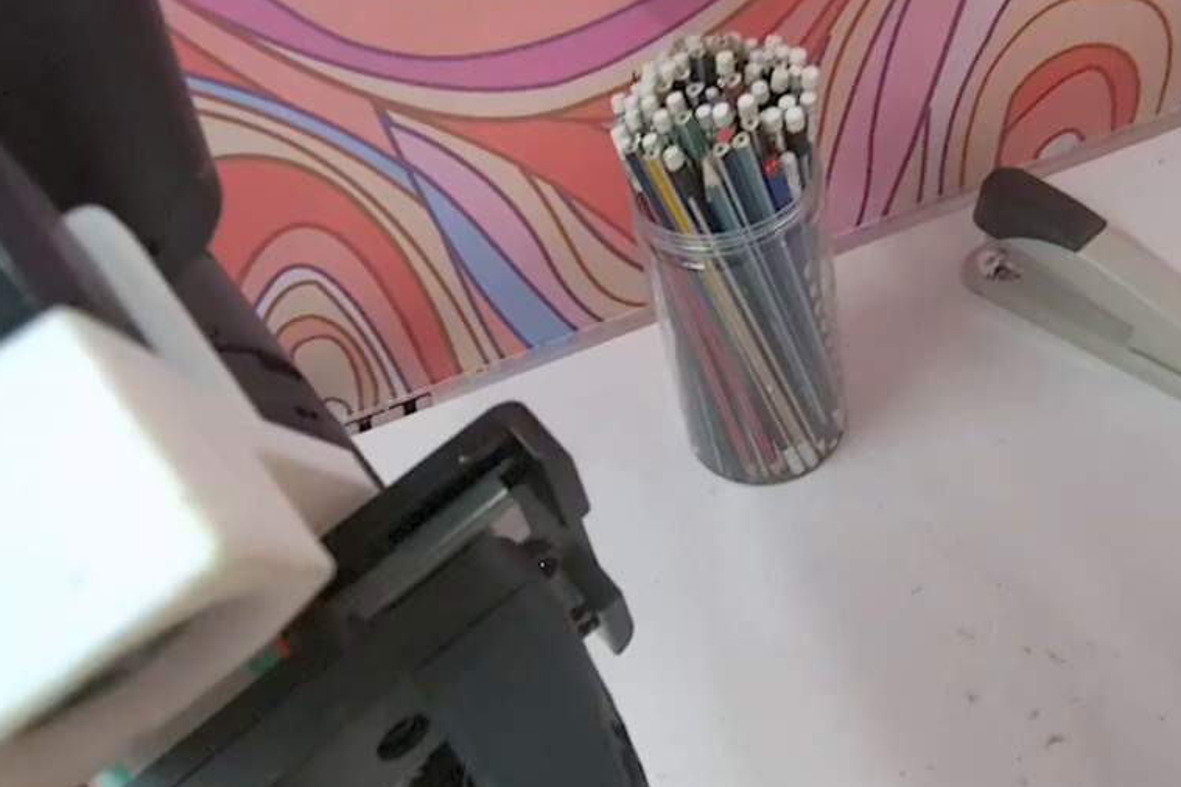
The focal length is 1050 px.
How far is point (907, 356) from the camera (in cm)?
56.1
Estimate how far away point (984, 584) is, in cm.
46.7
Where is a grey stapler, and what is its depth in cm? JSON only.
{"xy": [1055, 266], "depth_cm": 52.5}
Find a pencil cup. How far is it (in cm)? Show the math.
Position in the image: (744, 286)
Edges: (673, 357), (835, 325)
Size in the image = sqrt((835 - 673)**2 + (357 - 325)**2) = 165 px
Actual size ~ 7.7 cm
Depth = focal length * actual size / size in the image = 1050 * 7.7 / 165 = 49.0 cm
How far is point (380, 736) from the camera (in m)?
0.143
